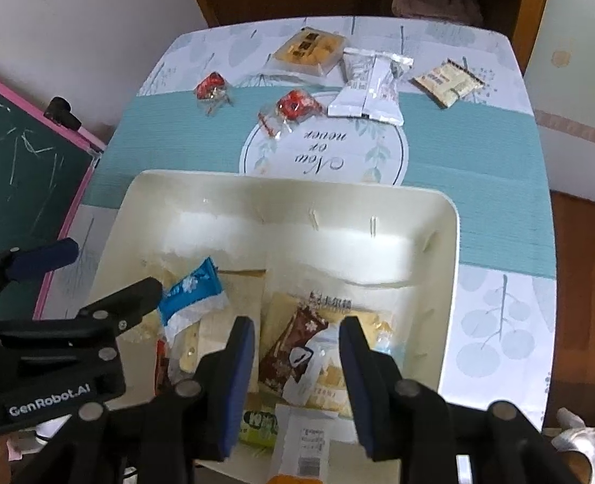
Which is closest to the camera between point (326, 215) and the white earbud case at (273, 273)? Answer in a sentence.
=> This image doesn't seem to have a white earbud case in it.
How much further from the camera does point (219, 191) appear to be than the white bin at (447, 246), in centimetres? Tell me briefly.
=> 8.1 centimetres farther.
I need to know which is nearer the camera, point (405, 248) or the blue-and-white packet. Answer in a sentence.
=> The blue-and-white packet is closer to the camera.
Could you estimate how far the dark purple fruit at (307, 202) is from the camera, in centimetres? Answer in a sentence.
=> There isn't a dark purple fruit in this view.
